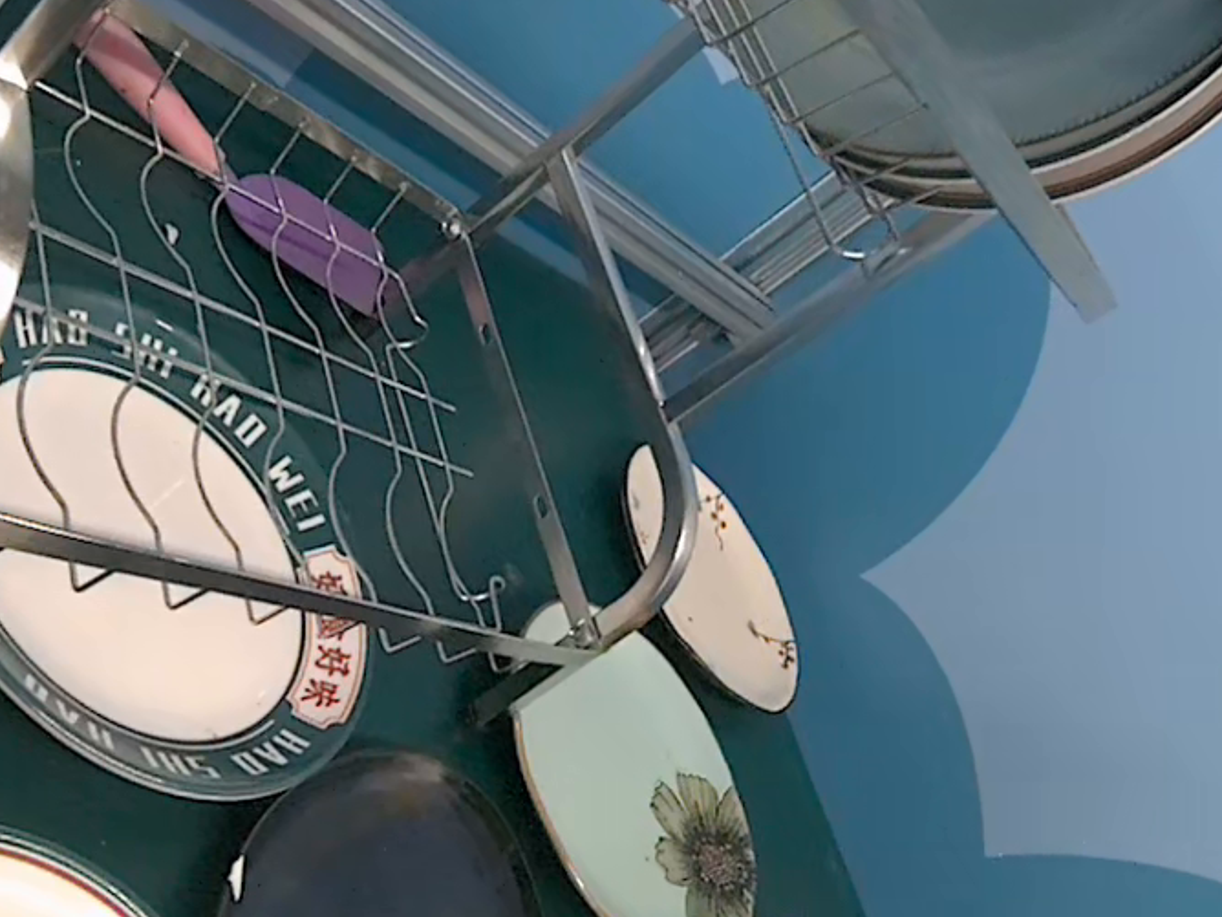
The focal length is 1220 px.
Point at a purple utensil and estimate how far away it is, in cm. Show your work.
Location: (286, 220)
Endpoints: (229, 183), (388, 289)
Size in pixels = sqrt((388 - 229)^2 + (289 - 183)^2) = 191 px
True size: about 9.4 cm
Depth = focal length * true size / size in pixels = 1220 * 9.4 / 191 = 60.0 cm
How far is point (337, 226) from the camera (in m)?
0.65
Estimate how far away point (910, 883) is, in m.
0.91
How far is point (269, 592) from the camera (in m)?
0.40
